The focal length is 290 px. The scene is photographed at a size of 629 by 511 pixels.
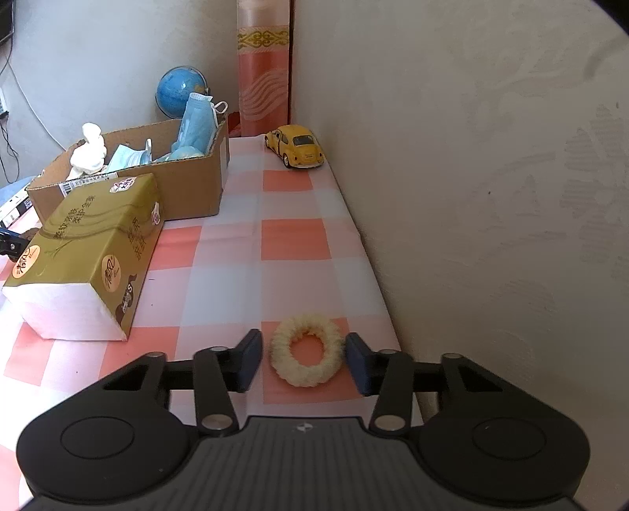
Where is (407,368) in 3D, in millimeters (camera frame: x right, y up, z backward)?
(31, -31, -84)

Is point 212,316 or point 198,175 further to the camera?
point 198,175

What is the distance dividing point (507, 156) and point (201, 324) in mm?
189

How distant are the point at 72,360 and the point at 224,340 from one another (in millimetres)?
117

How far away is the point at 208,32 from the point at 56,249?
45.88 inches

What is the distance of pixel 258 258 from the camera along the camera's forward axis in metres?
0.226

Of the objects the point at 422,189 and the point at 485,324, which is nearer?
the point at 485,324

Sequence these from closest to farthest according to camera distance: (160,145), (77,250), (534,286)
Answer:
(534,286), (77,250), (160,145)

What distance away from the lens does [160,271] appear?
21.4 cm

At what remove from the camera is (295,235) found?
9.80 inches

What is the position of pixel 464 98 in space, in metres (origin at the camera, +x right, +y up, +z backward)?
(0.071, 0.076, -0.100)

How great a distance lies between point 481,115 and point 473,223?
4.8 cm

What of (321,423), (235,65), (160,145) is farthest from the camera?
(235,65)

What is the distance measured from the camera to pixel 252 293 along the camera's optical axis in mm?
201

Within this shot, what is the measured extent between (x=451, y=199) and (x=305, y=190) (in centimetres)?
20.3

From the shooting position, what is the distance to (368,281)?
0.704ft

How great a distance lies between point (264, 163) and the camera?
14.12 inches

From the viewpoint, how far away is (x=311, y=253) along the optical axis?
0.232 m

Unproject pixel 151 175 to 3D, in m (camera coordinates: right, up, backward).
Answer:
(-0.132, 0.080, -0.216)

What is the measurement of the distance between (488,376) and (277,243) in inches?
7.61

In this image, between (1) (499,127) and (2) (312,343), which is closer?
(1) (499,127)

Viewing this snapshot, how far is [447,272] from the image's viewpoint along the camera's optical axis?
134 mm

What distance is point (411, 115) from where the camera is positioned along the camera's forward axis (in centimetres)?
15.0
